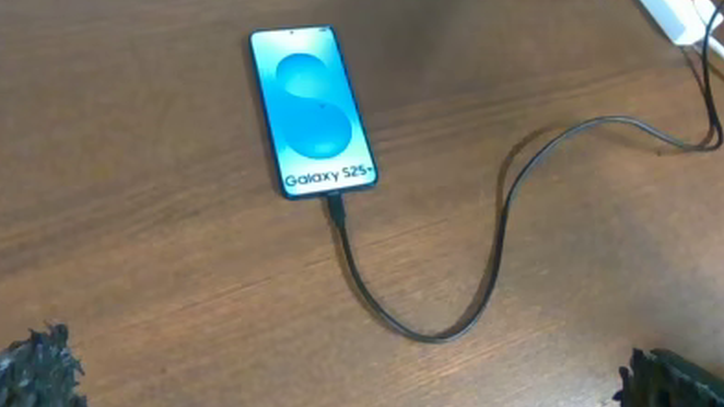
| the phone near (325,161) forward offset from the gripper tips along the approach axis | 0.35 m |
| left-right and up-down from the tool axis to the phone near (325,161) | Left: 0.03 m; down: 0.13 m |
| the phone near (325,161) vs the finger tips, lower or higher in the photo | Higher |
